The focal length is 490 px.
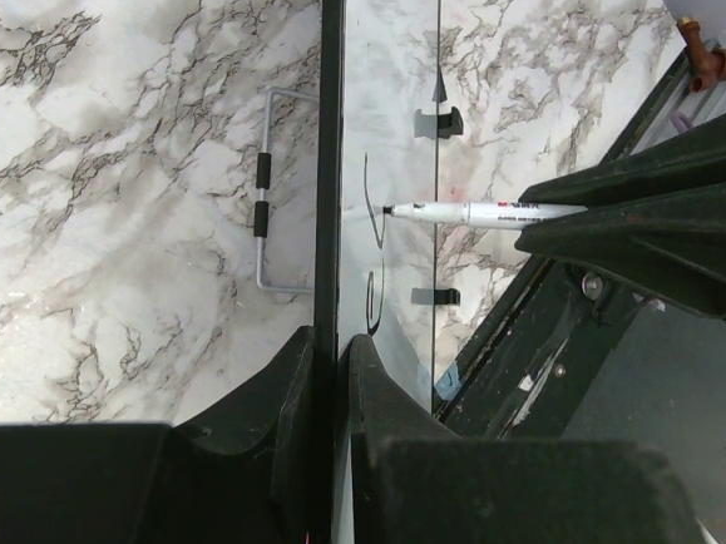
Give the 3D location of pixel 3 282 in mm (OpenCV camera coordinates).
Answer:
(-219, 6, 290)

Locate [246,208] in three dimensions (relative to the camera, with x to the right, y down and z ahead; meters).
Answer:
(-0.086, -0.047, 0.361)

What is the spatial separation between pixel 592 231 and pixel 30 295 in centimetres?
31.2

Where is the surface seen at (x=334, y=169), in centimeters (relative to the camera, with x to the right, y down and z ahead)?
(-0.7, -2.6, 12.4)

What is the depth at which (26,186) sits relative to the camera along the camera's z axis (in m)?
0.30

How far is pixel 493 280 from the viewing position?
0.47 metres

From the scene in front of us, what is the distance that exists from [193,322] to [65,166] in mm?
130

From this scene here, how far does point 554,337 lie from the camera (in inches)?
19.67

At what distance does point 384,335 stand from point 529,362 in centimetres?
34.0

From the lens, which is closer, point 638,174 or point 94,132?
point 638,174

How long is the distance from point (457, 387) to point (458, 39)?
32.3 centimetres

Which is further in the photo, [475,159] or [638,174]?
[475,159]

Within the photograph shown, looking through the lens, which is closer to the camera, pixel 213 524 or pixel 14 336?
pixel 213 524

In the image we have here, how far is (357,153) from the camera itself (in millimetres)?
144

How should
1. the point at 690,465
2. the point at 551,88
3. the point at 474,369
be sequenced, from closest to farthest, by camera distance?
the point at 474,369
the point at 551,88
the point at 690,465

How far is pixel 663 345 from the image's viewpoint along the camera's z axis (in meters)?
0.58

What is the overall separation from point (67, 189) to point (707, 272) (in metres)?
0.34

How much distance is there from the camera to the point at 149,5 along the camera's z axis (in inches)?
13.27

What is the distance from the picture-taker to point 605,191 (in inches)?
6.70

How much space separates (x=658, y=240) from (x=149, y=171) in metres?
0.30

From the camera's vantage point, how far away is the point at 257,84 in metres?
0.37

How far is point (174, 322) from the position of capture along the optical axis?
33.4cm

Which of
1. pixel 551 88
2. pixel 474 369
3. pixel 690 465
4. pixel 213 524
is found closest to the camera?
pixel 213 524
